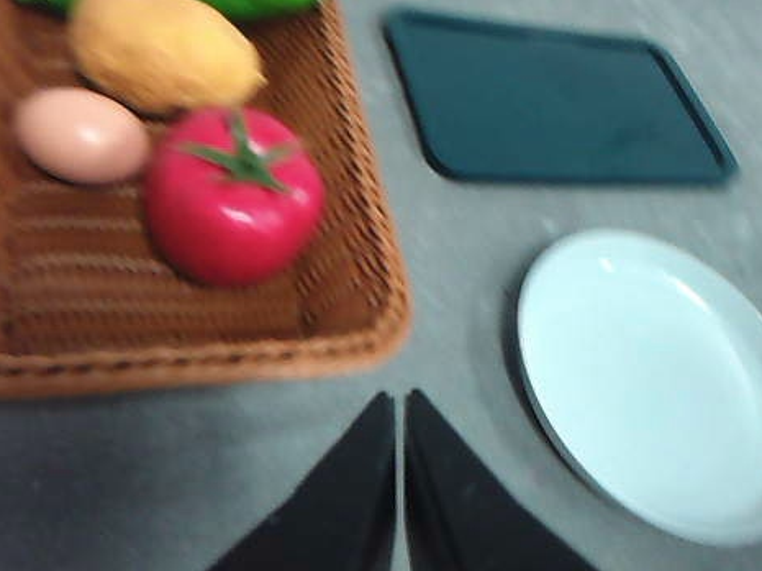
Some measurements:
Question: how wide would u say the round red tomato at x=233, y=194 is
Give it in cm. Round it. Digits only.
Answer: 8

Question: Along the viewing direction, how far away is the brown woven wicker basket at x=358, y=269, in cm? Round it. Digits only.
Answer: 35

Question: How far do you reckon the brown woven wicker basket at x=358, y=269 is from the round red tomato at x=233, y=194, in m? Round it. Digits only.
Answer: 0.07

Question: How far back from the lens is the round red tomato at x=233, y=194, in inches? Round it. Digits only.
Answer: 12

